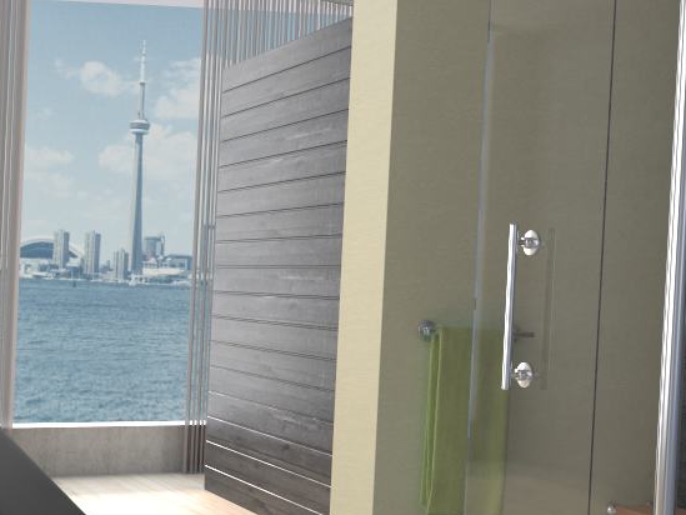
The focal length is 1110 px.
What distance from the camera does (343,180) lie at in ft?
14.8

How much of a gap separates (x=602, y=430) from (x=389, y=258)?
756mm

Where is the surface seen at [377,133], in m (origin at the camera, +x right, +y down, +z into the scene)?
(0.08, -0.28, 2.48)

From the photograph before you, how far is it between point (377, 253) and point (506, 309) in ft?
1.73

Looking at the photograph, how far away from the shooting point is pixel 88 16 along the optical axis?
3542 cm

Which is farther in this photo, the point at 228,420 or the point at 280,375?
the point at 228,420

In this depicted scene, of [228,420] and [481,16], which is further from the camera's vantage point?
[228,420]

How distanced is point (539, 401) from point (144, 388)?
111ft

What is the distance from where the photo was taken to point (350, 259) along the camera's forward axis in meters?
2.56

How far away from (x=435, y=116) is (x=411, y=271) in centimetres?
35

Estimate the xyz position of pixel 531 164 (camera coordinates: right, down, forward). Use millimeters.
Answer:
(345, -170, 2025)

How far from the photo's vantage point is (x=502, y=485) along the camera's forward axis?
204cm

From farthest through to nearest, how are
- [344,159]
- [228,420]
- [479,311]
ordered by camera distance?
[228,420] > [344,159] > [479,311]

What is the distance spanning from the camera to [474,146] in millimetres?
2534

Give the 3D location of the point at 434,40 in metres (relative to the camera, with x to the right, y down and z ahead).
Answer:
(0.20, -0.48, 2.48)

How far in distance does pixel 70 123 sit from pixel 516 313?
34.7 meters

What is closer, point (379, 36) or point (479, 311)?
point (479, 311)

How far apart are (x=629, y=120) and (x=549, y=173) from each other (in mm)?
212

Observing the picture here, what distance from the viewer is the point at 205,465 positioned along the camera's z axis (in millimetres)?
5643

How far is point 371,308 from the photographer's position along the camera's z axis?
8.06 feet

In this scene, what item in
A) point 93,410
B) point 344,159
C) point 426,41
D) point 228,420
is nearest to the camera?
point 426,41

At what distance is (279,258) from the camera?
4992 millimetres

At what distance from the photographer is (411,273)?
8.04 feet
